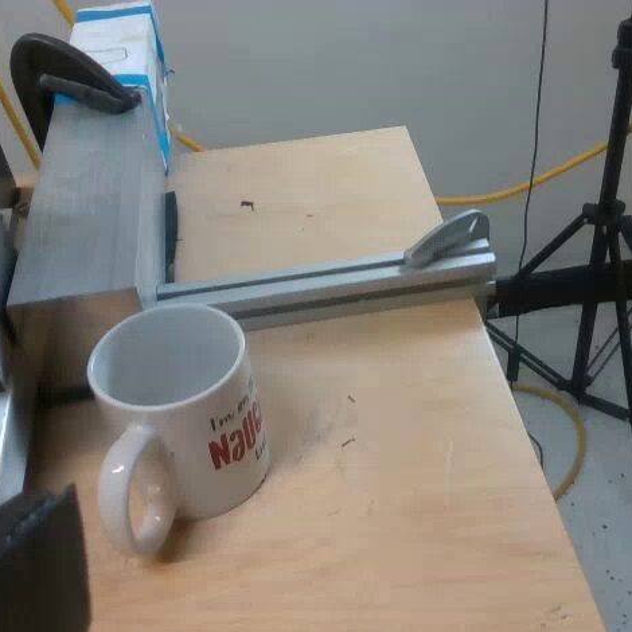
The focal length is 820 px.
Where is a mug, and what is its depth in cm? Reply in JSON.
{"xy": [171, 373], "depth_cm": 47.7}
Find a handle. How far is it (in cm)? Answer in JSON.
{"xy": [123, 456], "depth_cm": 39.2}
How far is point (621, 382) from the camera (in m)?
1.554
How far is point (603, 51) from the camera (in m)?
1.363
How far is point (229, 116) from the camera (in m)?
1.341
